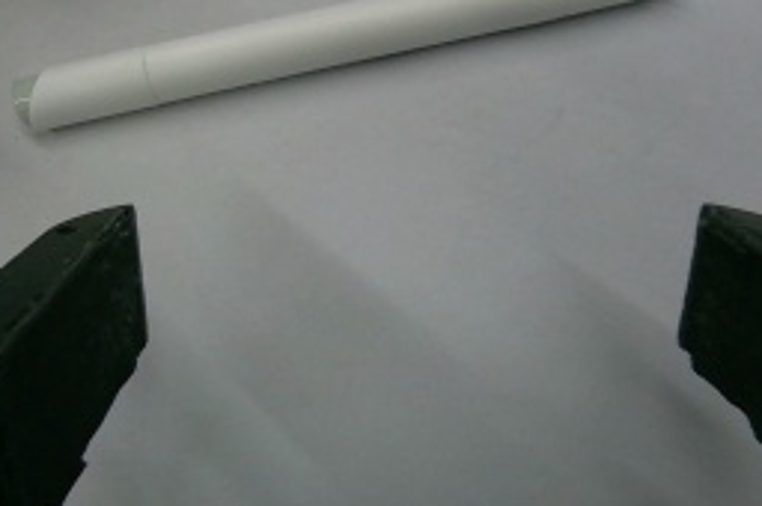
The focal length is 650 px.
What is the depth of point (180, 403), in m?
0.112
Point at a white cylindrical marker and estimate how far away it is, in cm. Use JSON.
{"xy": [147, 78], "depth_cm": 13.8}
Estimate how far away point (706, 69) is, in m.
0.139
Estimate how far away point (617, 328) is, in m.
0.115
